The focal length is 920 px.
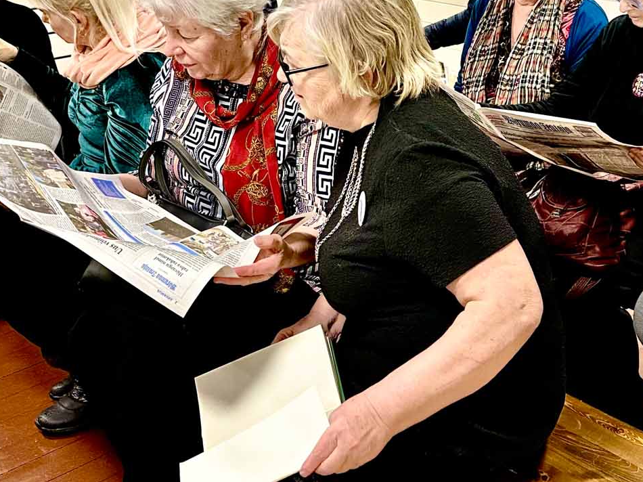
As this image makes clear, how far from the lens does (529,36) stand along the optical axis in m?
2.80

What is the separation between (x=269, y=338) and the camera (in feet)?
7.35

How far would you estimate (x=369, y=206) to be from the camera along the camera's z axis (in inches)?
62.7

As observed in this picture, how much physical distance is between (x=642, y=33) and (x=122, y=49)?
146 cm

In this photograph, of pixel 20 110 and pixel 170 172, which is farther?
pixel 20 110

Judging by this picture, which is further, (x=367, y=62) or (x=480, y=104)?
(x=480, y=104)

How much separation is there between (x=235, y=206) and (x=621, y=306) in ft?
3.61

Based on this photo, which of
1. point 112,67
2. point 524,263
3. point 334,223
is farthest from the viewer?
point 112,67

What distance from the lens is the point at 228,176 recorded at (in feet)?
7.42

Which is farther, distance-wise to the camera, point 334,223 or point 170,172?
point 170,172

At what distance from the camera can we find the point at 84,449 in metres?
2.90

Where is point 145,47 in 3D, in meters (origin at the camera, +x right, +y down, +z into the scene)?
(-0.48, -0.54, 2.61)

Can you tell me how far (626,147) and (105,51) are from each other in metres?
1.50

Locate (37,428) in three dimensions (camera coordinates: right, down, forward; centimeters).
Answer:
(-87, 57, 301)

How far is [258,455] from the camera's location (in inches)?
64.3

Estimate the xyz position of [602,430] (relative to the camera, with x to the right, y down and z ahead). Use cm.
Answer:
(58, 39, 188)

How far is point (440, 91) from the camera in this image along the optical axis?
165 cm

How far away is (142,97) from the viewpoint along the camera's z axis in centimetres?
266

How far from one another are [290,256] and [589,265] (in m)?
0.88

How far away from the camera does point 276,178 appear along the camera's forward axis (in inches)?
87.5

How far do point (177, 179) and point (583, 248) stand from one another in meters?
1.08

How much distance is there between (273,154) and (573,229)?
837 millimetres

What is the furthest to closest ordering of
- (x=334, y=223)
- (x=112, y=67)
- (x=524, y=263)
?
(x=112, y=67), (x=334, y=223), (x=524, y=263)
